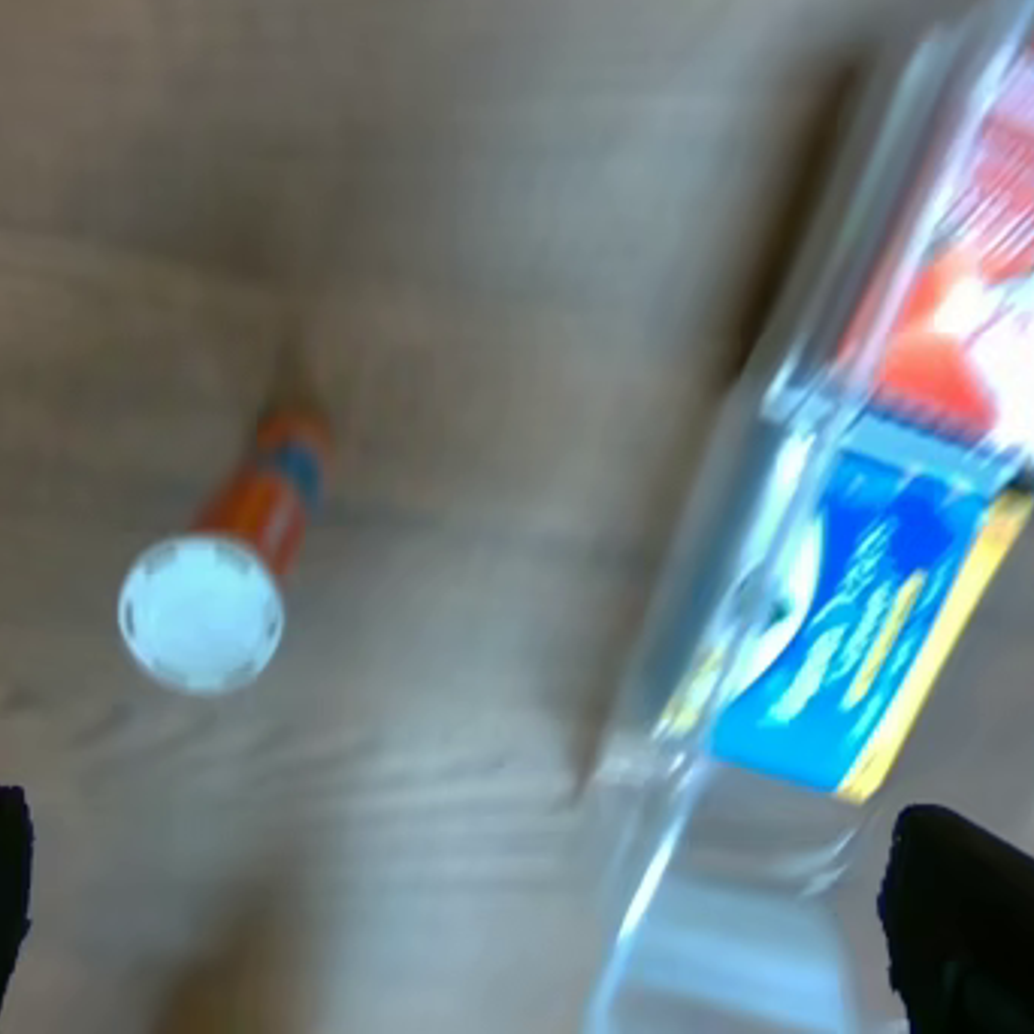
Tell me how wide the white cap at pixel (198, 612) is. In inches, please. roughly 1.3 in
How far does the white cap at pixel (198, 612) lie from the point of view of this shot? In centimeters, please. roughly 20.4 cm
